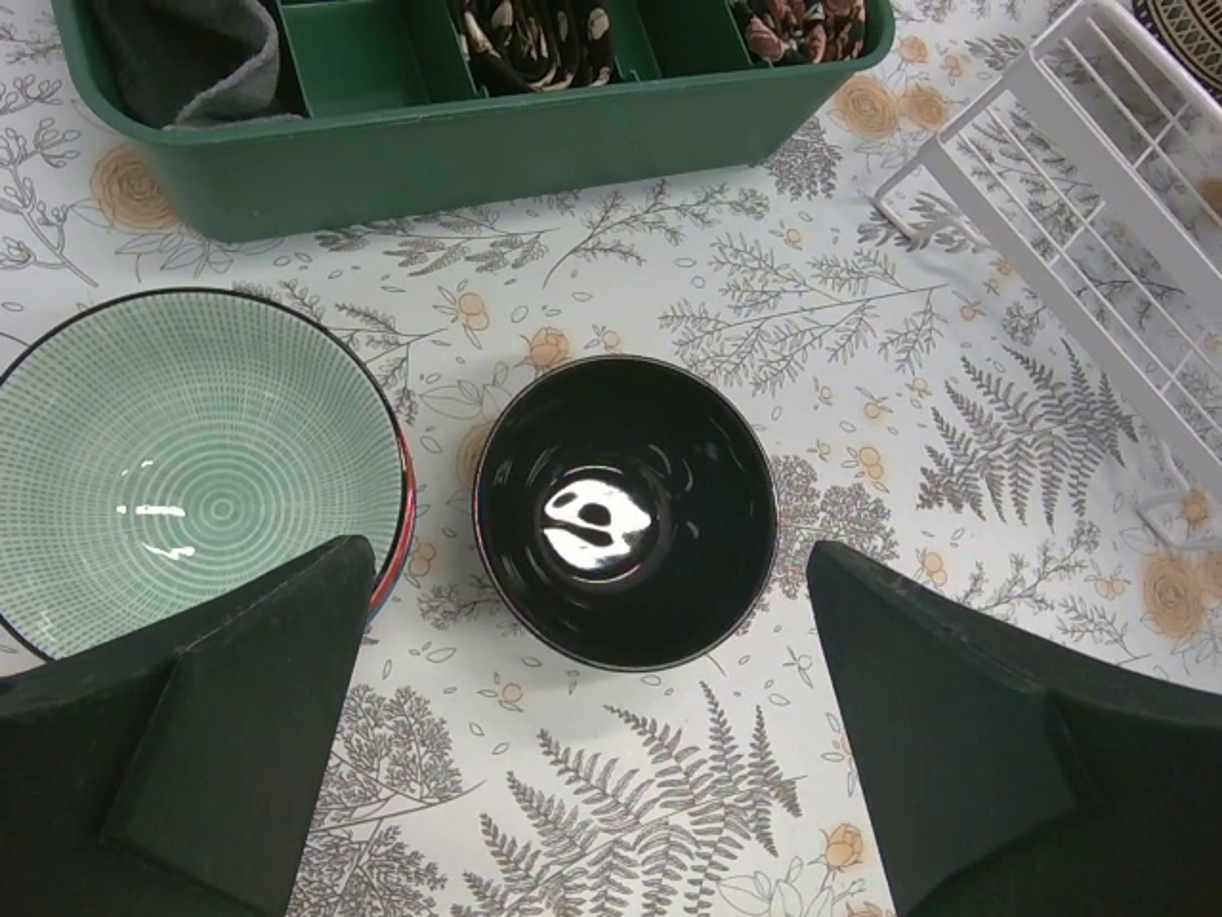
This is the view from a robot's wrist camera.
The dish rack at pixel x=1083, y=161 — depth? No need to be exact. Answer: Along the camera's viewing axis, the dish rack at pixel x=1083, y=161 is 30 cm out.
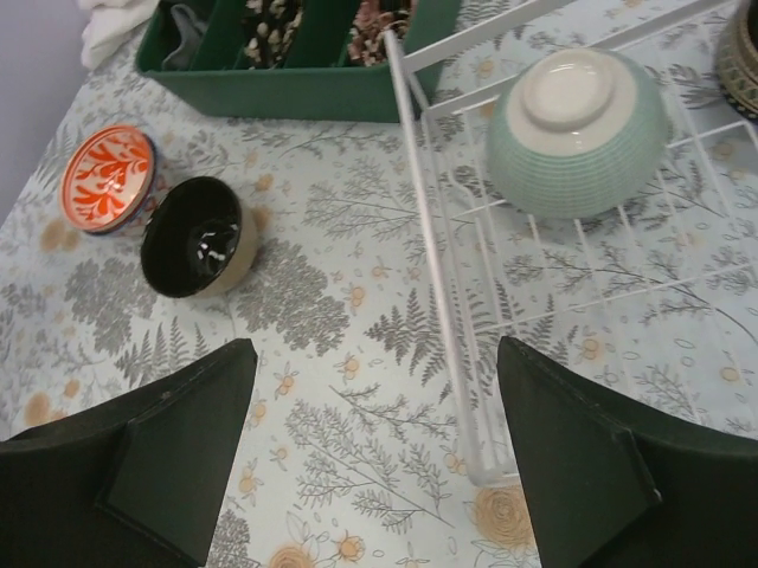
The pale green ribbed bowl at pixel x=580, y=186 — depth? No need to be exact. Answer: Along the camera's viewing axis, the pale green ribbed bowl at pixel x=580, y=186 is 27 cm out.
